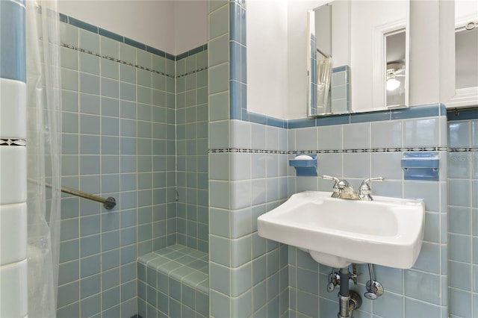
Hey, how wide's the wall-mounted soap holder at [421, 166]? 13.4 cm
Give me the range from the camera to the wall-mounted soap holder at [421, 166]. 100.8 cm
